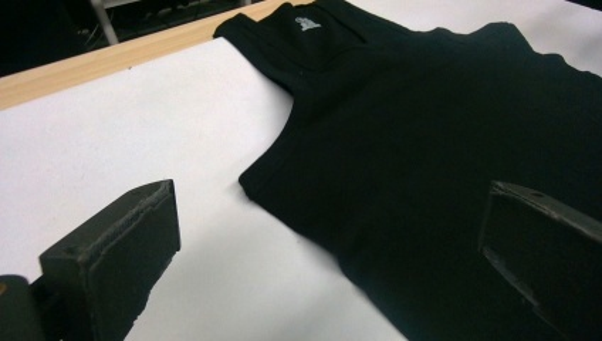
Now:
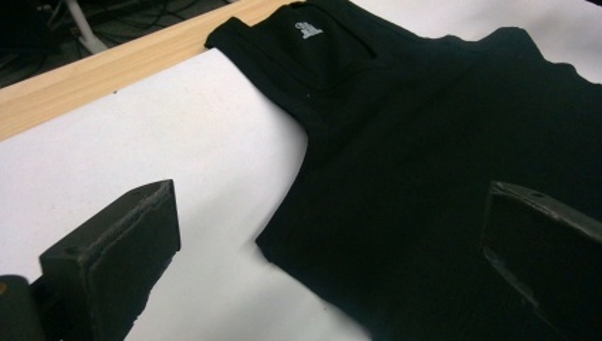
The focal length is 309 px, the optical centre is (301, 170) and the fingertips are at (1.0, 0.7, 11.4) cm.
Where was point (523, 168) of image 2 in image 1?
[503, 137]
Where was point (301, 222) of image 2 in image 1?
[282, 168]
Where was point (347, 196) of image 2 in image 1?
[327, 150]
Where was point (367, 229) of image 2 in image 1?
[344, 178]
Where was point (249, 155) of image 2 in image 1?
[241, 118]
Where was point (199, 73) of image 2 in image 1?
[205, 55]
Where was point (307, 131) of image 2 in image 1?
[295, 99]
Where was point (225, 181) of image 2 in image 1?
[217, 137]
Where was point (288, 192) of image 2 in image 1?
[273, 144]
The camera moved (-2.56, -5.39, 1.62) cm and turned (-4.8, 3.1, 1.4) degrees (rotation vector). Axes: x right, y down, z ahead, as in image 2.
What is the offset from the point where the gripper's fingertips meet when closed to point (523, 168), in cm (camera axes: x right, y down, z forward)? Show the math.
In image 1: (503, 137)
Lens distortion: small
Corrected for the turn = (503, 137) rotated by (4.8, -3.1, -1.4) degrees = (481, 107)
Parallax in y = 107 - 168 = -61 px
Pixels from centre = 107 - 170 = -63 px
Depth = (focal length * move down - pixels from centre * move ahead) / parallax = (309 * (-5.39) - (-63) * 1.62) / (-61) = (-1665.51 - (-102.06)) / (-61) = -1563.45 / (-61) = 25.6 cm
Right of the camera ~ 18.6 cm
Down from the camera ~ -0.2 cm
From the fingertips = (right, down, depth) - fingertips = (18.6, -0.2, 25.6) - (1.0, 0.7, 11.4) = (17.6, -0.9, 14.2) cm
Between the fingers? no
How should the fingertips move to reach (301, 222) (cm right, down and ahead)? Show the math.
In image 1: (282, 168)
Lens distortion: small
Corrected for the turn = (282, 168) rotated by (4.8, -3.1, -1.4) degrees = (265, 143)
Parallax in y = 143 - 222 = -79 px
Pixels from centre = 143 - 170 = -27 px
Depth = (focal length * move down - pixels from centre * move ahead) / parallax = (309 * (-5.39) - (-27) * 1.62) / (-79) = (-1665.51 - (-43.74)) / (-79) = -1621.77 / (-79) = 20.5 cm
Right of the camera = (x - centre x) * depth / focal length = (301 - 301) * 20.5 / 309 = 0.0 cm
Down from the camera = (y - centre y) * depth / focal length = (222 - 170) * 20.5 / 309 = 3.4 cm
From the fingertips = (right, down, depth) - fingertips = (0.0, 3.4, 20.5) - (1.0, 0.7, 11.4) = (-1.0, 2.7, 9.1) cm
Between the fingers? no
